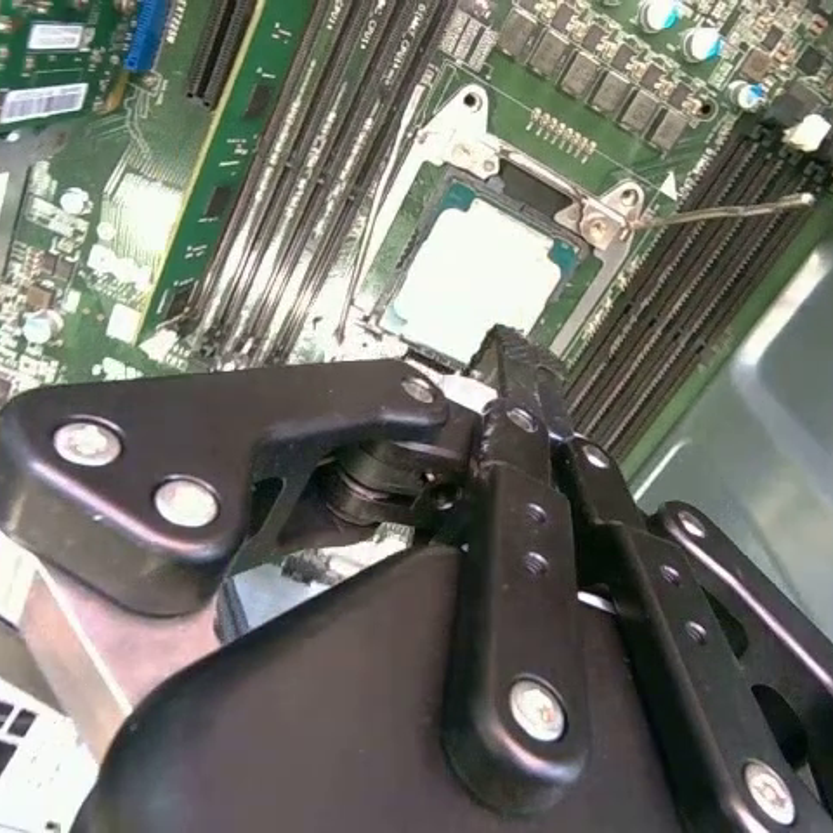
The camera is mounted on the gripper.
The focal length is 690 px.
- Suppose a calibration error shifted a marker from the thin locking lever at x=731, y=209 to the cpu at x=474, y=280. In which direction is the shift, left or right?
= left
- If I put my fingers on the left side of the thin locking lever at x=731, y=209, from the camera's view, are they between the thin locking lever at x=731, y=209 and the cpu at x=474, y=280?
= yes
